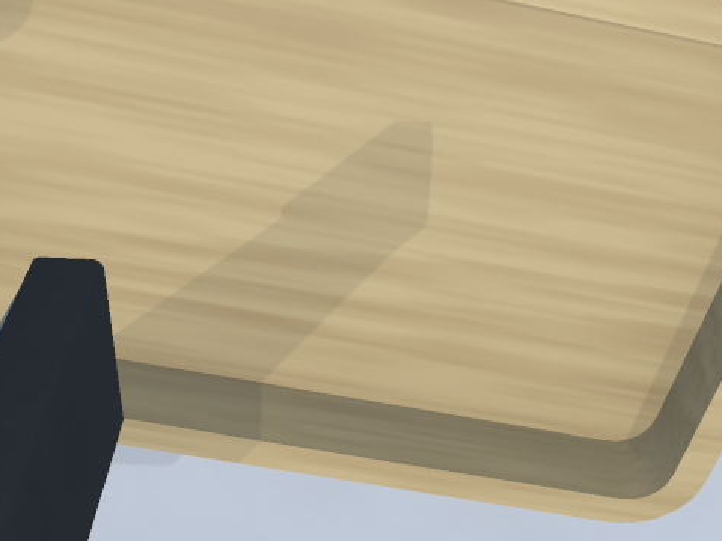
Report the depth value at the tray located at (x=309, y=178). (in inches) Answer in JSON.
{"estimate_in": 8.6}
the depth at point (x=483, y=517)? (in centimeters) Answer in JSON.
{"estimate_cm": 27.4}
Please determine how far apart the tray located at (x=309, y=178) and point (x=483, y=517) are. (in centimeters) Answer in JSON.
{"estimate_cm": 10.4}
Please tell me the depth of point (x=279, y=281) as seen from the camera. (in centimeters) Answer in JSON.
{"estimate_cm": 23.1}
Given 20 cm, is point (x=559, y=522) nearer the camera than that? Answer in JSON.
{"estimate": false}
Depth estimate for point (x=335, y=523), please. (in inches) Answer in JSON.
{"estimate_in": 10.9}
